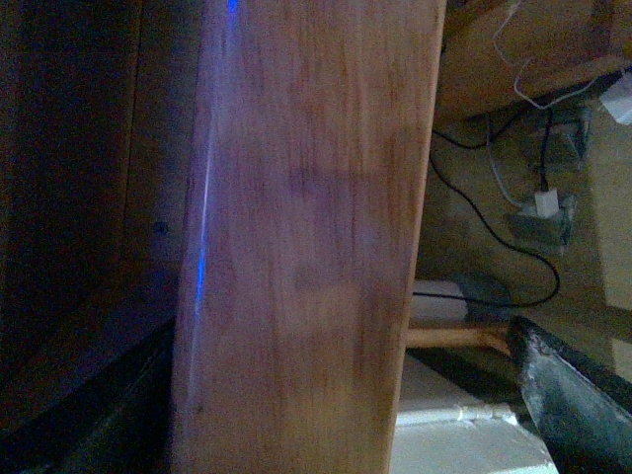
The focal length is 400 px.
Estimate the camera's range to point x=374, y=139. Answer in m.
0.073 metres.
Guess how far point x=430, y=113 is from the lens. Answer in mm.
76 millimetres.
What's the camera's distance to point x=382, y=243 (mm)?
75 millimetres.
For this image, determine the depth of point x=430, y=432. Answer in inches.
23.6 inches.
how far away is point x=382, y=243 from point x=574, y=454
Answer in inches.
2.3 inches.
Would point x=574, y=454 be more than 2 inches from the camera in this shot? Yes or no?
Yes.
